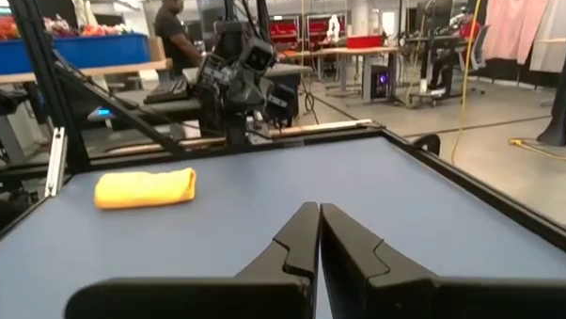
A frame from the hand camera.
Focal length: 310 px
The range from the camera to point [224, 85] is 56 cm.
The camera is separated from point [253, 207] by 46 cm.
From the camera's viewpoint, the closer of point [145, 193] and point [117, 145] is point [145, 193].
